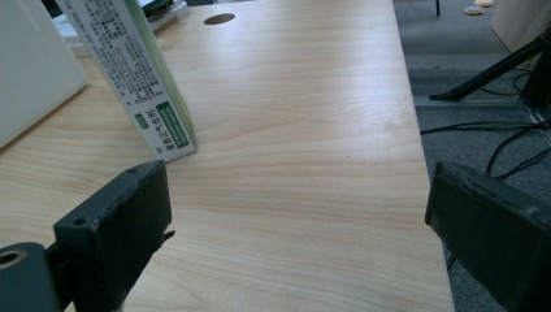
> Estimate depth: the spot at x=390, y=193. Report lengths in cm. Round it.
Around 15 cm
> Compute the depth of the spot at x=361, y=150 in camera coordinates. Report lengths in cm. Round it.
Around 18 cm
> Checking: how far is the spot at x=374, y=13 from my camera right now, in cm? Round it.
Around 36 cm
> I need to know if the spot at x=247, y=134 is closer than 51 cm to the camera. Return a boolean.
True
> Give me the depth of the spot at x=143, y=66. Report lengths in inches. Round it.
Around 6 in
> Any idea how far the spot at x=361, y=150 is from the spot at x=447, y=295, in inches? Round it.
Around 4 in
